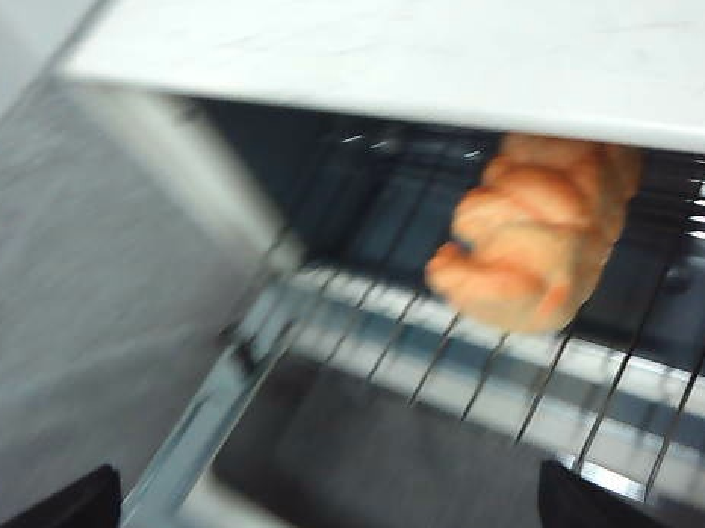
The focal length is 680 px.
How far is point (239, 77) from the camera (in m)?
0.214
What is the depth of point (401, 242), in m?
0.387
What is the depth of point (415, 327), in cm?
34.5
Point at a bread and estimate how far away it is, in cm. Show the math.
Location: (536, 250)
Opposite edges: (467, 193), (608, 259)
Span in the image = sqrt((608 - 467)^2 + (259 - 193)^2) = 156 px
Physical span ≈ 5.7 cm
Depth = focal length * physical span / span in the image = 680 * 5.7 / 156 = 24.8 cm
